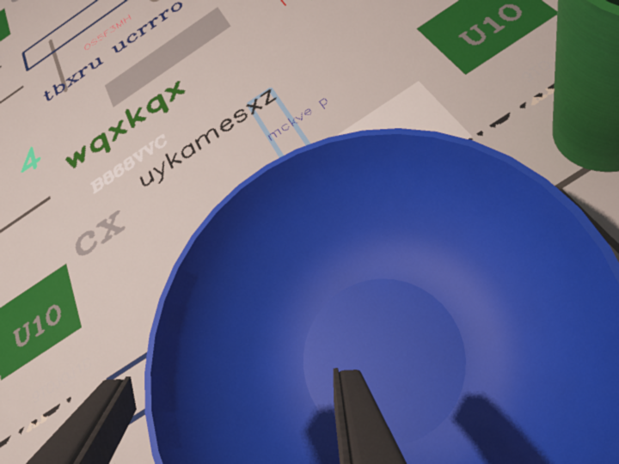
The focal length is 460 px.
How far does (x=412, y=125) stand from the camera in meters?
0.259

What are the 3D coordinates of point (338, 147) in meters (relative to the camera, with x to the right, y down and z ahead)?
(0.013, -0.038, 0.210)

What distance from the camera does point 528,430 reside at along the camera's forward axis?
6.82 inches

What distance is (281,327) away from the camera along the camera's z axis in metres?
0.230

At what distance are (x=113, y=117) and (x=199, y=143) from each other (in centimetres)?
8.6

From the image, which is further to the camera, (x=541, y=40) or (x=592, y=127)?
(x=541, y=40)

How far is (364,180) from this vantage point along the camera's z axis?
0.221 m

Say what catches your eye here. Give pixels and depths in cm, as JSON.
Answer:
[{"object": "bowl", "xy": [395, 299], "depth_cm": 21.9}]

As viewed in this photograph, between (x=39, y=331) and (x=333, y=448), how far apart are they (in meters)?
0.199

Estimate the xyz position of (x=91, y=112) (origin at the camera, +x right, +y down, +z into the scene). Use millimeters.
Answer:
(-166, -91, 353)

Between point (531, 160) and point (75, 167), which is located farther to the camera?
point (75, 167)

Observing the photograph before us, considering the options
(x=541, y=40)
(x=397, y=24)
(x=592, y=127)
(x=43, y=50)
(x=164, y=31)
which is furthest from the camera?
(x=43, y=50)

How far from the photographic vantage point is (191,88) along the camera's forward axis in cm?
32.9

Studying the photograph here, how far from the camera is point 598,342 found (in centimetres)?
16.0

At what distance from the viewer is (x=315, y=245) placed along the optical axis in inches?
9.21

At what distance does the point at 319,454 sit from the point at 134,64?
310 millimetres

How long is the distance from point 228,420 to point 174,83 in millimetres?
240

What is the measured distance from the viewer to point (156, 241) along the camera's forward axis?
28.4 cm
